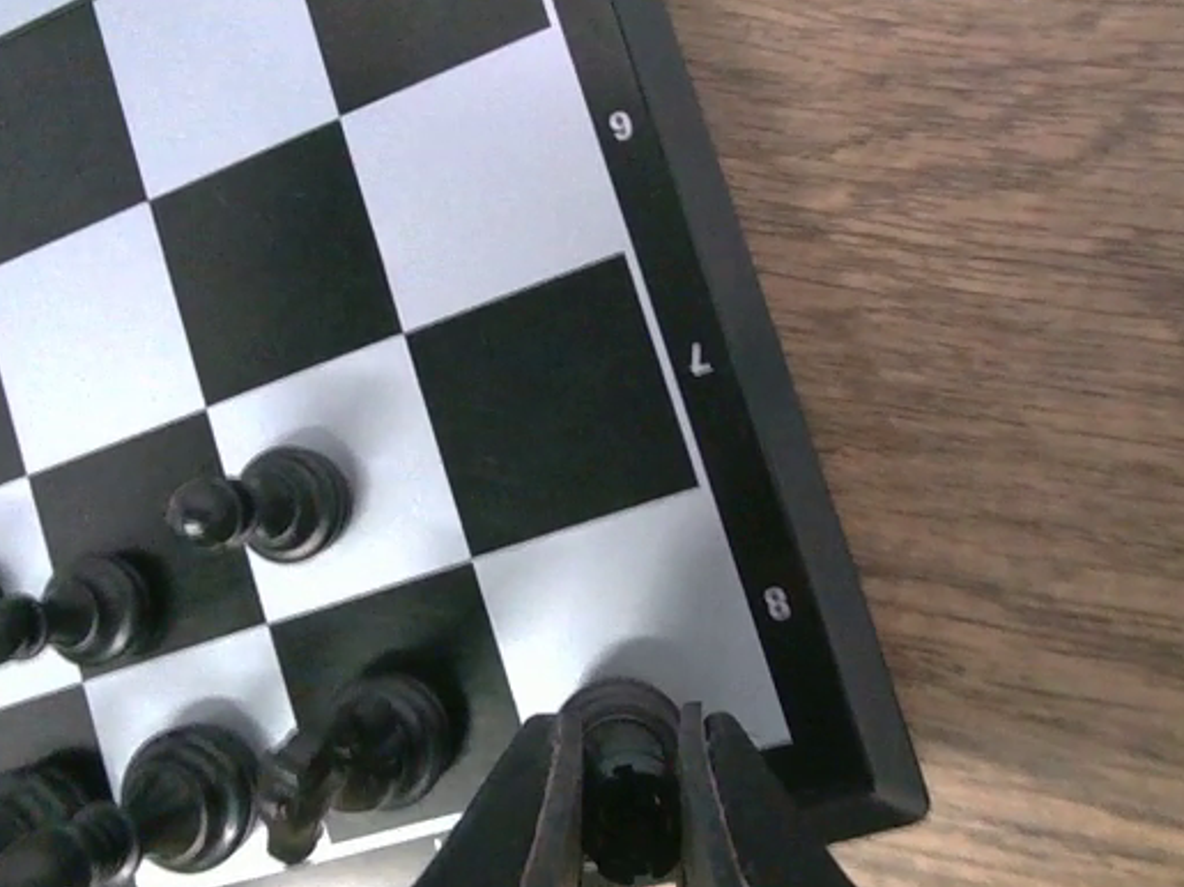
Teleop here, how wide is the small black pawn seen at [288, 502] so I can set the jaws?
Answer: 13 mm
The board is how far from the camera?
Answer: 123 mm
